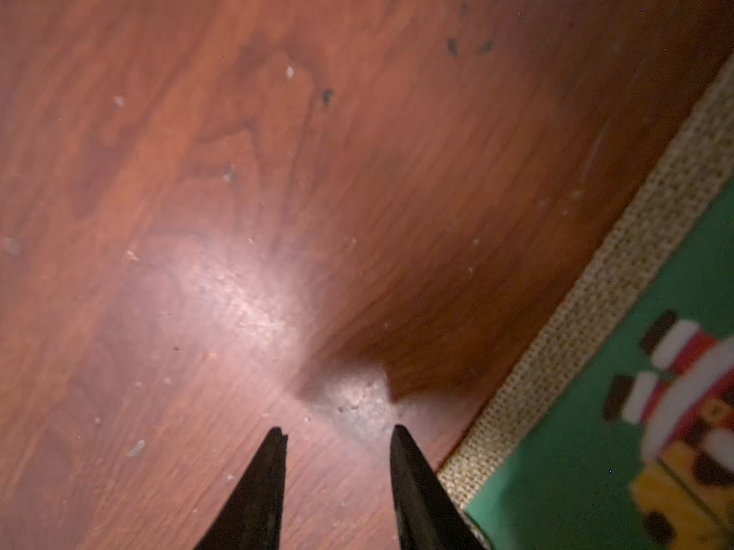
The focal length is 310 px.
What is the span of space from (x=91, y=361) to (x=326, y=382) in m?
0.084

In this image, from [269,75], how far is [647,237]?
0.356ft

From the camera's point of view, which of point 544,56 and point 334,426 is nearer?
point 544,56

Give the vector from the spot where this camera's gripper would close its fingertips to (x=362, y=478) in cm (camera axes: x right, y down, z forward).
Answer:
(0.4, 1.9, 1.7)

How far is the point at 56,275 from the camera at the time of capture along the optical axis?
0.309 feet

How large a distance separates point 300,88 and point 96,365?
11.1 cm

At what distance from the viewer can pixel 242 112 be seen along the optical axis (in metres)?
0.081

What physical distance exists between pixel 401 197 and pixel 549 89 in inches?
1.69

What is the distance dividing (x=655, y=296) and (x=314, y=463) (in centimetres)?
11.5

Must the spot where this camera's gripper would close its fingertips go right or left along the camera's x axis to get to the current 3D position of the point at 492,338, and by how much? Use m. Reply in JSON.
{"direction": "right", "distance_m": 0.044}

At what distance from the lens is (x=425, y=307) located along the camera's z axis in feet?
0.310

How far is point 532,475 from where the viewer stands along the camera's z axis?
0.099 m

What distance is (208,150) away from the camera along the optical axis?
8.4 cm

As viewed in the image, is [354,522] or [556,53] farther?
[354,522]

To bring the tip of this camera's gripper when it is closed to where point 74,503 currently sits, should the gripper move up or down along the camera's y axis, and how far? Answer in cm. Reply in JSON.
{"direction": "down", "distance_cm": 3.9}

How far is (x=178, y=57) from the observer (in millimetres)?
77

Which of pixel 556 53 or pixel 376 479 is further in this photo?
pixel 376 479

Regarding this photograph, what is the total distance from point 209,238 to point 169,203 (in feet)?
0.048

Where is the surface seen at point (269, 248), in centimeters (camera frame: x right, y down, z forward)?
(-3.0, -0.7, 9.1)

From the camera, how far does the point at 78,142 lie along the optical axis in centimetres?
8.3

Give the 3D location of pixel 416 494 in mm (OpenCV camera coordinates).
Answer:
(10, 45, 69)

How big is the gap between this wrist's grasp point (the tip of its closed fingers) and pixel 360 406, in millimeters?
13

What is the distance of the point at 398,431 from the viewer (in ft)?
0.297

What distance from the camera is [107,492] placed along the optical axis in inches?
4.66

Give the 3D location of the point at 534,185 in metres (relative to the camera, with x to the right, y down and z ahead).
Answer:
(0.044, -0.022, 0.085)
